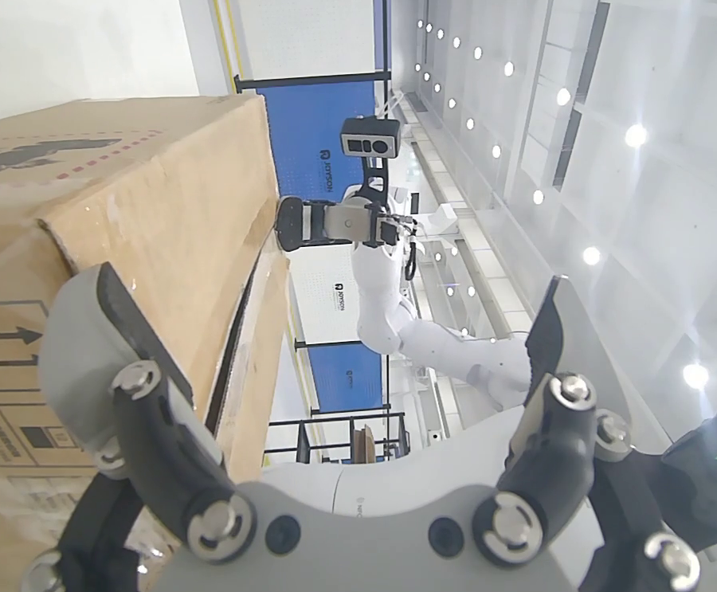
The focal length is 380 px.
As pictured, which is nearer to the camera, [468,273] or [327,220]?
[327,220]

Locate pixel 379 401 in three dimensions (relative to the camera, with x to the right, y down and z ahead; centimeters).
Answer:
(24.2, 120.5, 444.7)

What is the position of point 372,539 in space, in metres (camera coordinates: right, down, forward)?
(0.002, 0.036, 0.059)

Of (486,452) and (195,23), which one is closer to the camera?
(486,452)

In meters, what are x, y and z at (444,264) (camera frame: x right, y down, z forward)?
(1.597, -0.573, 7.005)

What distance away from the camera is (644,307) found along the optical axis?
4.389 metres

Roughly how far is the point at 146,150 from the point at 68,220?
0.242ft

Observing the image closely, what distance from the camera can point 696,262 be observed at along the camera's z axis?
12.283 ft

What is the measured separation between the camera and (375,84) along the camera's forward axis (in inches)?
108.94

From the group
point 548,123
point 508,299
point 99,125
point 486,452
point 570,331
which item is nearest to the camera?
point 570,331

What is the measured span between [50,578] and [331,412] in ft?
15.332

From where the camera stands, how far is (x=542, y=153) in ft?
17.853

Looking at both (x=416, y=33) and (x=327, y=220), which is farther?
(x=416, y=33)

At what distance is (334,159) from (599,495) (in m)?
3.266

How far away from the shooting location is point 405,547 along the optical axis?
5.7cm

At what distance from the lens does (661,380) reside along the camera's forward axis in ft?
14.142

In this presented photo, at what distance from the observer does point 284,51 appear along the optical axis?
2.532m

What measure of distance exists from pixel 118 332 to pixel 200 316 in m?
0.100

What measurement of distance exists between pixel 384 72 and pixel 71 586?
3.109 metres

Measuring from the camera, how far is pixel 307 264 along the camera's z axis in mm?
3885

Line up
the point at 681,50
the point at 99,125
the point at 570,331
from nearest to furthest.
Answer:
the point at 570,331
the point at 99,125
the point at 681,50

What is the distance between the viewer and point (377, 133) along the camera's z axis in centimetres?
40.9

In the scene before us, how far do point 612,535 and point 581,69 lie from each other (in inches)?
238.16
